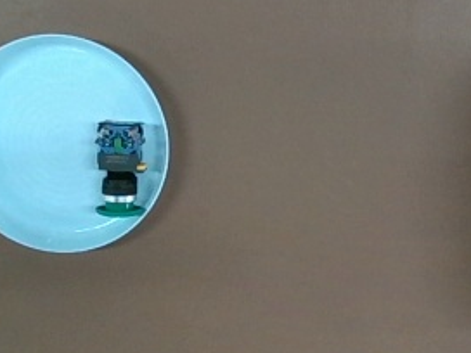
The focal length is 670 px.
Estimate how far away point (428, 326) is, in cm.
60.0
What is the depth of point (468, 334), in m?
0.602
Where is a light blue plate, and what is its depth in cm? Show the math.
Position in the image: (32, 102)
Edge pixels: (58, 35), (58, 251)
Span in the image = 251 − 35 = 216 px
Actual span ≈ 18.3 cm
Depth = focal length × actual span ÷ span in the image = 670 × 18.3 ÷ 216 = 56.8 cm
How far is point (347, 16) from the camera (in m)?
0.555
